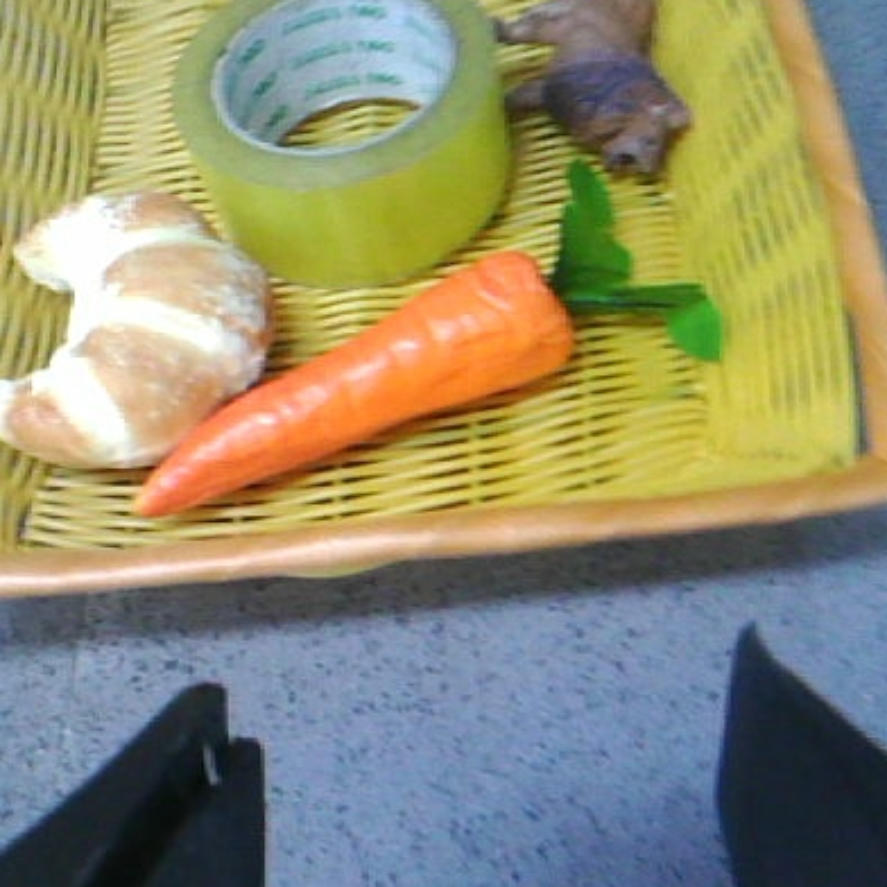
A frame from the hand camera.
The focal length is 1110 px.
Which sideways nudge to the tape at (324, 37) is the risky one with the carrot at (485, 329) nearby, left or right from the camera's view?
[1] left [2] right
[2]
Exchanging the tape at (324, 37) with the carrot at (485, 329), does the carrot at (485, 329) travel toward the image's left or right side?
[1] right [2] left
[2]
